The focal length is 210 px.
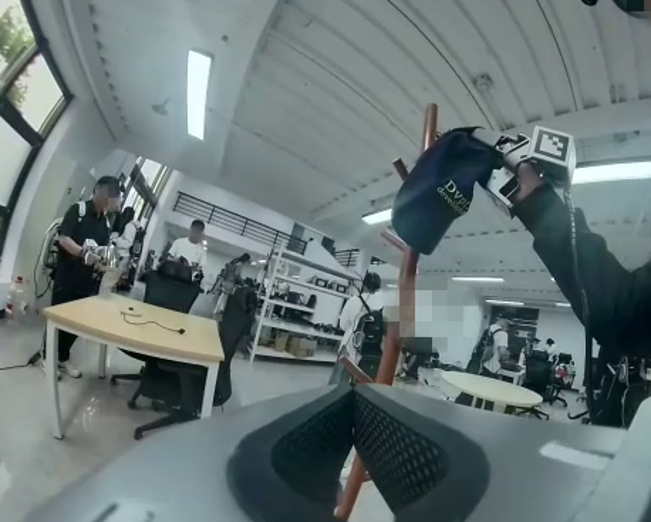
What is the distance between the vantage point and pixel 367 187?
2.892 m

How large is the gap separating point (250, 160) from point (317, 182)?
41.01 inches

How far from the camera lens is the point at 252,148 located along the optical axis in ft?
8.971

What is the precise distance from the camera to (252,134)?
2419 millimetres

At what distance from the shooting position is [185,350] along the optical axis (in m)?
0.935

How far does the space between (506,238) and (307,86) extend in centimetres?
344.1

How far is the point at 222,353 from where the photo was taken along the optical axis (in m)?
1.069

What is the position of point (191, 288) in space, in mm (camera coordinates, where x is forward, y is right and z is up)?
(1901, -1290, -237)

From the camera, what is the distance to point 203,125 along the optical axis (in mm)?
1895

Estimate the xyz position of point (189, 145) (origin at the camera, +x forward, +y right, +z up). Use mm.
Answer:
(2713, -1964, 1677)

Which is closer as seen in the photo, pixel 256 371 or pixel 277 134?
pixel 277 134

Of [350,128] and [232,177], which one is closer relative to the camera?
[350,128]

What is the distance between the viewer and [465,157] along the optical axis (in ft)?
1.042

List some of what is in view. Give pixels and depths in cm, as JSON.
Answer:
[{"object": "rack pole", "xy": [393, 334], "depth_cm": 37.1}, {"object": "cap", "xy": [445, 191], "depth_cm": 31.7}]

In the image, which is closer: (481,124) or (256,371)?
(481,124)

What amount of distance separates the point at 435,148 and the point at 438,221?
0.463 ft

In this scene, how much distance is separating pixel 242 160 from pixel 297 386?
3.326m

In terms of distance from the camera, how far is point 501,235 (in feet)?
9.071
